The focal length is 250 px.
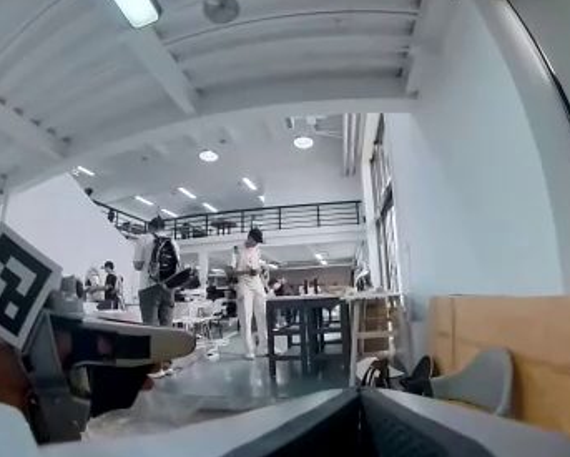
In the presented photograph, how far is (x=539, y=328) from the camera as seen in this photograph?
1.666 feet

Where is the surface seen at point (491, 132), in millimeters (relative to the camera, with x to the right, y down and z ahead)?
(885, -479, 863)

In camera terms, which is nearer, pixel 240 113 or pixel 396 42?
pixel 396 42

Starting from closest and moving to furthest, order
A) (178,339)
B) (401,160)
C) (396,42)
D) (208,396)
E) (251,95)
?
1. (178,339)
2. (396,42)
3. (208,396)
4. (251,95)
5. (401,160)

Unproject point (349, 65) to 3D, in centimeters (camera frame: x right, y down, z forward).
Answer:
(47.5, -141.4, 196.0)

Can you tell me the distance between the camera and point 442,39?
48.61 inches

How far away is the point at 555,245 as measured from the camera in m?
0.501

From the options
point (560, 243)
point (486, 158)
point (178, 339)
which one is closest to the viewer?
point (178, 339)

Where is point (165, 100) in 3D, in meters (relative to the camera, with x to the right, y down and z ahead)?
(-1.206, -1.244, 2.399)

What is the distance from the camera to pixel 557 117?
579 mm

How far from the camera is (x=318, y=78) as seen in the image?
211.1 centimetres

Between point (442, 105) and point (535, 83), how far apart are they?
2.521 feet

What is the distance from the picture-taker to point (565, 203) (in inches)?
20.02

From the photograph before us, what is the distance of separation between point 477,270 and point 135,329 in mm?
1374

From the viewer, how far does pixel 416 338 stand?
5.323 ft

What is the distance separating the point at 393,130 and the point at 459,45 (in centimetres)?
185.7

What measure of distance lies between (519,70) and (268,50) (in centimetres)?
176.1

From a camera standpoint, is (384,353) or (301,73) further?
(384,353)

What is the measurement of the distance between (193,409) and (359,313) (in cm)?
159.9

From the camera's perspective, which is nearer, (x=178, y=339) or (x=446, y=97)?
(x=178, y=339)

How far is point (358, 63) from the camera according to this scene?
6.341 feet

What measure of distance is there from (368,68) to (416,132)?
701 millimetres

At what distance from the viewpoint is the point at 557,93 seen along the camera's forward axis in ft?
1.924
